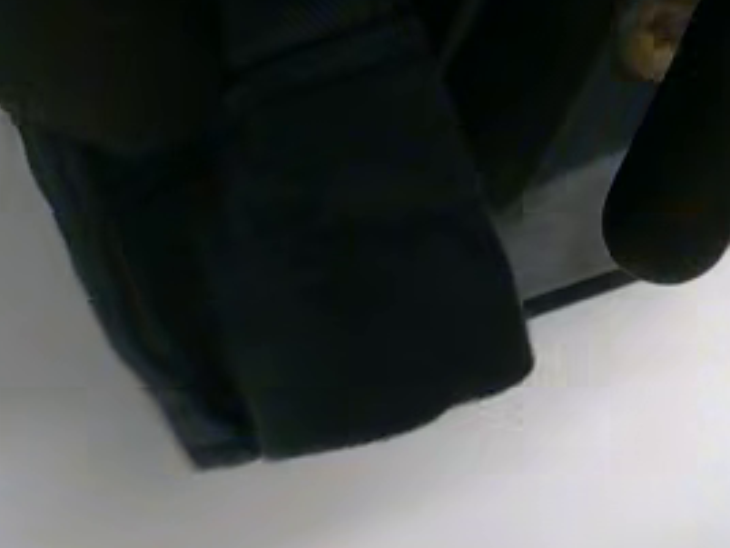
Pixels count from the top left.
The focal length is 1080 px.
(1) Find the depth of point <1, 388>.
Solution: approx. 15.7 centimeters
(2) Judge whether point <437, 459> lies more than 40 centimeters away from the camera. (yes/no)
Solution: no
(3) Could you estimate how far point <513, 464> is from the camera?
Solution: approx. 19.2 centimeters
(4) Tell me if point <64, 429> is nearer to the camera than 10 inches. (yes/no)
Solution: yes
